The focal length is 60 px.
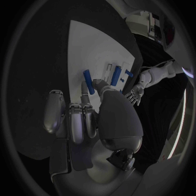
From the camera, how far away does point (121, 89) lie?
0.383 meters

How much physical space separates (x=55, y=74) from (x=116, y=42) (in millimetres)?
193

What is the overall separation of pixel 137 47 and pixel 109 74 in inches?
12.09

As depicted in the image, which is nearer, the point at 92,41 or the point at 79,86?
the point at 92,41

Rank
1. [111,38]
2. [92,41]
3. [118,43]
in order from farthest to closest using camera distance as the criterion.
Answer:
[118,43] → [111,38] → [92,41]

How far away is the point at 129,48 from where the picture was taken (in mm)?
199

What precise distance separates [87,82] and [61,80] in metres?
0.062

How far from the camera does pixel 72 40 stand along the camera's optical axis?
79mm

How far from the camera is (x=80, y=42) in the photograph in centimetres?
9.0

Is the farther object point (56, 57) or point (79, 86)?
point (79, 86)

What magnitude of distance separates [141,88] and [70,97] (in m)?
0.490

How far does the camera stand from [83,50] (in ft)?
0.342

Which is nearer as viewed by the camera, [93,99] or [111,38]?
[111,38]

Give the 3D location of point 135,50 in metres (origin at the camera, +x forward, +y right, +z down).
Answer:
(0.246, 0.244, -0.239)

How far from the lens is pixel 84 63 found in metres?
0.121

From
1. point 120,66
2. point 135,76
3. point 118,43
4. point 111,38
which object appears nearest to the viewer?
point 111,38

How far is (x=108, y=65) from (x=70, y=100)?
150 millimetres

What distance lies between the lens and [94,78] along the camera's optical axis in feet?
0.548

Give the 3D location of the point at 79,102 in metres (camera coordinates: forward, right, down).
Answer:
(0.176, -0.056, 0.012)

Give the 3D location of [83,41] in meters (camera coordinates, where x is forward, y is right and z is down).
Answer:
(0.092, -0.028, -0.096)

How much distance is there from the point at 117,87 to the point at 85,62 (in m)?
0.242

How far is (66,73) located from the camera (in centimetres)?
10.8

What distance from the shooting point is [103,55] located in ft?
0.465
